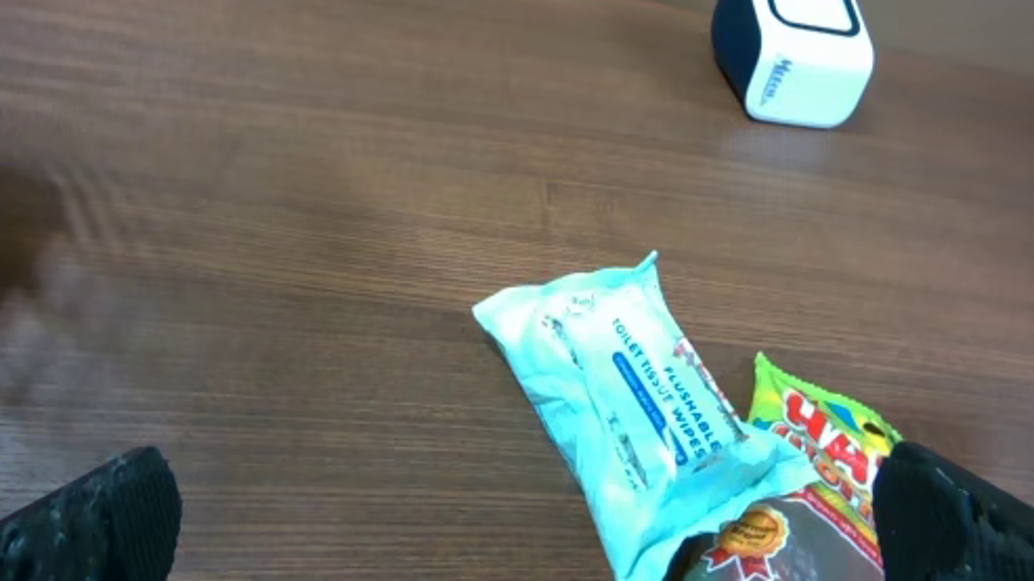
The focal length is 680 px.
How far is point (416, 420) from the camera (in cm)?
25.9
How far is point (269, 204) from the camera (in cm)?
32.6
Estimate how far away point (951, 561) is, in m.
0.08
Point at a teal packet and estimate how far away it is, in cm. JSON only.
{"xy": [676, 464], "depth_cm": 22.0}
